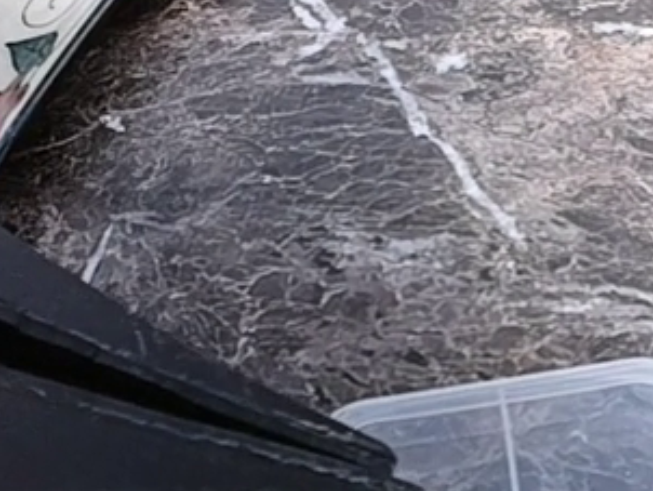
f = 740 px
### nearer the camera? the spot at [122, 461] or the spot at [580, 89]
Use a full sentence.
When the spot at [122, 461] and the spot at [580, 89] are compared by distance to the camera, the closer is the spot at [122, 461].

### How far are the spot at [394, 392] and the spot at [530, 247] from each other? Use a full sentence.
The direct distance between the spot at [394, 392] and the spot at [530, 247] works out to 0.043 meters.

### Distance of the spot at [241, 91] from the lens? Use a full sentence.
The distance from the camera to the spot at [241, 91] is 0.209 meters.

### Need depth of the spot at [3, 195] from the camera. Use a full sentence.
Measured from the camera, the spot at [3, 195] is 0.218 meters away.

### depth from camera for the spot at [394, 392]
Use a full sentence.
Along the camera's viewing axis, the spot at [394, 392] is 0.145 meters out.

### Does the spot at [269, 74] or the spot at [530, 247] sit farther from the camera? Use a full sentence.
Of the pair the spot at [269, 74] and the spot at [530, 247], the one farther out is the spot at [269, 74].

